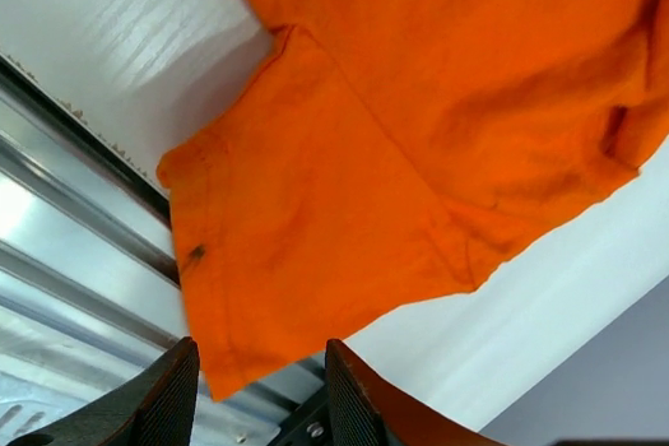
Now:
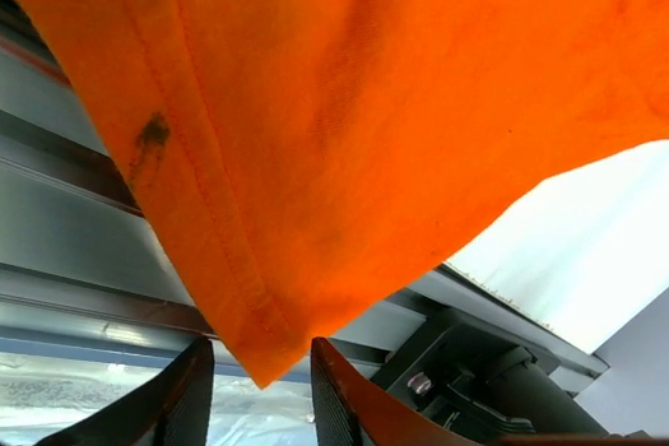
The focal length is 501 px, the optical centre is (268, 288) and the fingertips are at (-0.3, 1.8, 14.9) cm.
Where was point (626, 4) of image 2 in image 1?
[435, 223]
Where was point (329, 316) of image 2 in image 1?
[262, 364]
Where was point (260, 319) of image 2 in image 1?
[224, 355]
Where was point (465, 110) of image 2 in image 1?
[350, 261]
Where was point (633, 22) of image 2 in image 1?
[440, 231]
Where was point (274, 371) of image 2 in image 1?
[224, 392]
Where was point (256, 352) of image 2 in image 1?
[217, 376]
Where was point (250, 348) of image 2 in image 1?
[214, 372]
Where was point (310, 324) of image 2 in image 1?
[251, 365]
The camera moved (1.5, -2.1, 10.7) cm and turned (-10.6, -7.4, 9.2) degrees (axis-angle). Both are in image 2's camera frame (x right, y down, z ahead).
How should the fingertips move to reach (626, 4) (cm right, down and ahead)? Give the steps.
In image 1: (435, 223)
Lens distortion: small
With the camera's turn undone = (435, 223) rotated by (10.6, 7.4, -9.2) degrees = (499, 84)
Shift in x = 499 - 626 = -127 px
Pixels from centre = 499 - 268 = 231 px
Depth = (focal length · move right - pixels from centre · move ahead) / shift = (501 · 1.5 - 231 · 10.7) / (-127) = (751.5 - 2471.7) / (-127) = -1720.2 / (-127) = 13.5 cm
Right of the camera ≈ 9.8 cm
Down from the camera ≈ -7.8 cm
From the fingertips = (right, down, depth) - fingertips = (9.8, -7.8, 13.5) - (-0.3, 1.8, 14.9) = (10.1, -9.6, -1.4) cm
If I closed now, would that point be between the fingertips? no
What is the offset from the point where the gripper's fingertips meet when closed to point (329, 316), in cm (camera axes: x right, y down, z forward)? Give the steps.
In image 1: (262, 364)
Lens distortion: small
With the camera's turn undone = (262, 364) rotated by (10.6, 7.4, -9.2) degrees = (331, 266)
Shift in y = 266 - 316 = -50 px
Pixels from centre = 266 - 288 = -22 px
Depth = (focal length · move down - pixels from centre · move ahead) / shift = (501 · (-2.1) - (-22) · 10.7) / (-50) = (-1052.1 - (-235.4)) / (-50) = -816.7 / (-50) = 16.3 cm
Right of the camera = (x - centre x) · depth / focal length = (329 - 268) · 16.3 / 501 = 2.0 cm
Down from the camera = (y - centre y) · depth / focal length = (316 - 288) · 16.3 / 501 = 0.9 cm
From the fingertips = (right, down, depth) - fingertips = (2.0, 0.9, 16.3) - (-0.3, 1.8, 14.9) = (2.3, -0.9, 1.4) cm
If I closed now, would that point be between the fingertips? no
